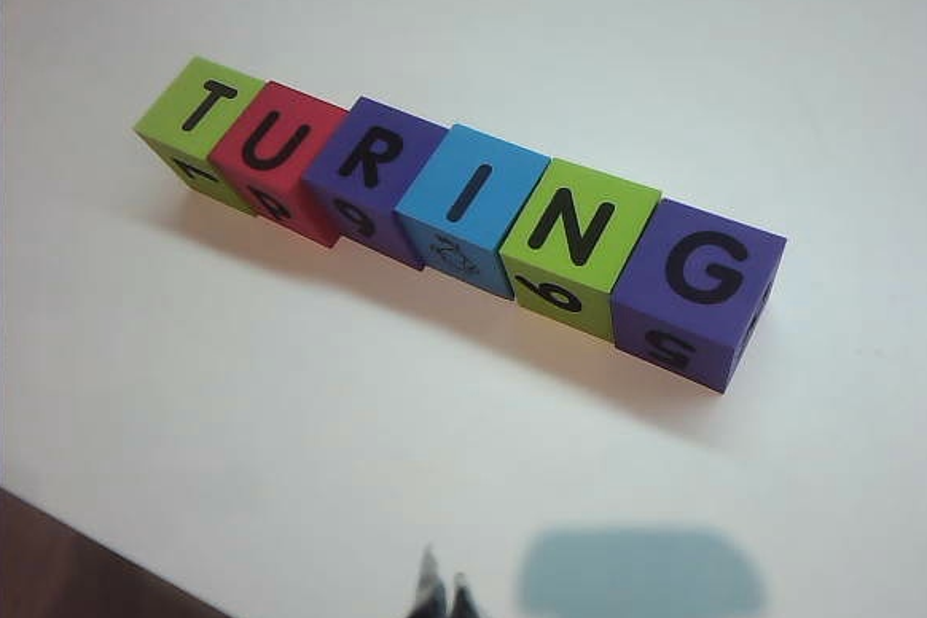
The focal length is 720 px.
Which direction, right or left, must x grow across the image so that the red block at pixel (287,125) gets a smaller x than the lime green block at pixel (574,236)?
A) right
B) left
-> A
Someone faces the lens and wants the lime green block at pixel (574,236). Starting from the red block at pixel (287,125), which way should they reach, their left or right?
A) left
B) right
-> A
